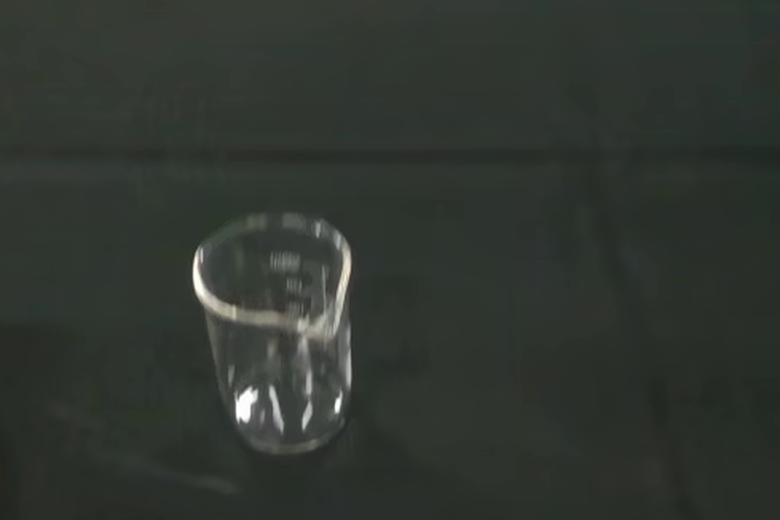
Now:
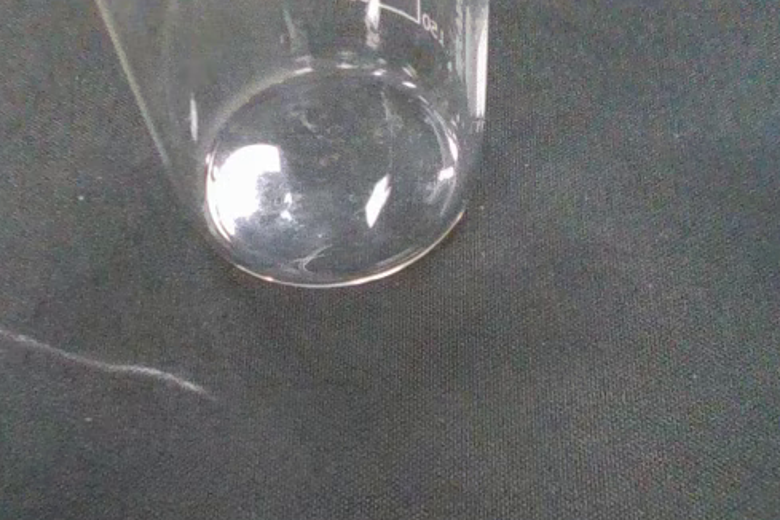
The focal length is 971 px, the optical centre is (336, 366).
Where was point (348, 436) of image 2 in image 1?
[294, 508]
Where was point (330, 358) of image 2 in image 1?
[287, 478]
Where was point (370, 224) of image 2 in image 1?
[304, 425]
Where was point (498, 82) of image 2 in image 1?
[359, 368]
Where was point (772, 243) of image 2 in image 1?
[462, 439]
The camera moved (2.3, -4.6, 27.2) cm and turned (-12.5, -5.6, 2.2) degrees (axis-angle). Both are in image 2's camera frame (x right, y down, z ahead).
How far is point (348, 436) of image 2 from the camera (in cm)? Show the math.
Same point in image 1: (294, 508)
Lens distortion: small
Without the rotation = (294, 508) rotated by (12.5, 5.6, -2.2) degrees = (391, 295)
Shift in y = 295 - 436 = -141 px
Pixels from centre = 295 - 366 = -71 px
Depth = (focal length · move down - pixels from centre · move ahead) / shift = (971 · (-4.6) - (-71) · 27.2) / (-141) = (-4466.6 - (-1931.2)) / (-141) = -2535.4 / (-141) = 18.0 cm
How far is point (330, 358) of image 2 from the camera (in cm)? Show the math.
Same point in image 1: (287, 478)
Lens distortion: small
Without the rotation = (287, 478) rotated by (12.5, 5.6, -2.2) degrees = (383, 265)
Shift in y = 265 - 358 = -93 px
Pixels from centre = 265 - 366 = -101 px
Depth = (focal length · move down - pixels from centre · move ahead) / shift = (971 · (-4.6) - (-101) · 27.2) / (-93) = (-4466.6 - (-2747.2)) / (-93) = -1719.4 / (-93) = 18.5 cm
